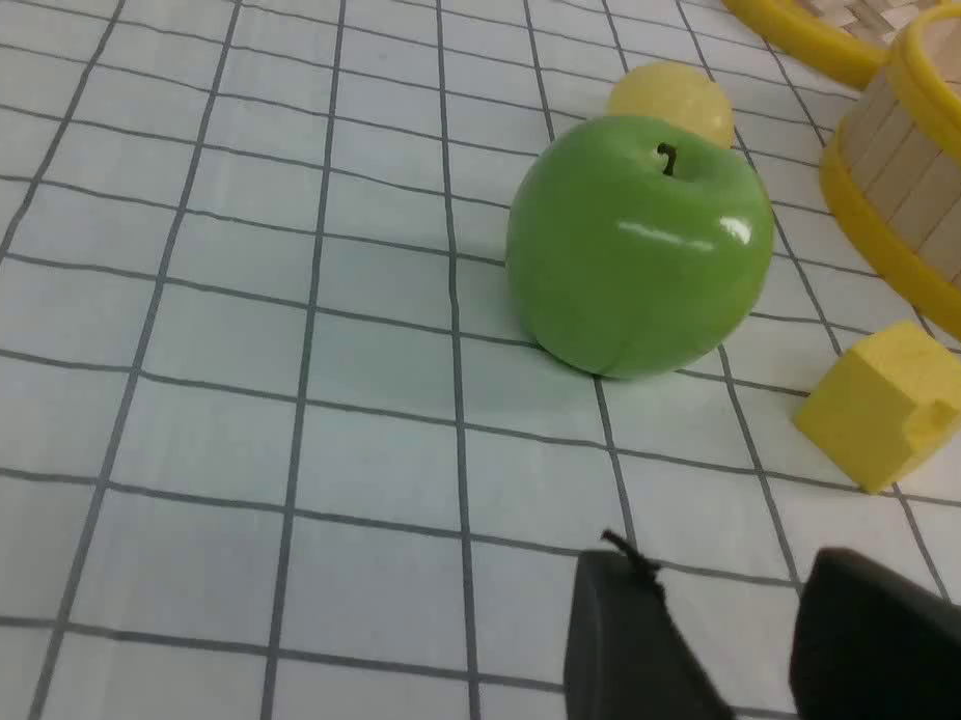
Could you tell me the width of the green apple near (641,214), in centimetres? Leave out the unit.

7.7

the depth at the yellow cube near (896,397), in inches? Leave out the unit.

11.1

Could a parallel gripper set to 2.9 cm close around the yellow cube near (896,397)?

No

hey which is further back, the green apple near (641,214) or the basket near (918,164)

basket

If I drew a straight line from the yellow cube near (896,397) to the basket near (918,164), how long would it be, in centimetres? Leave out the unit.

14.0

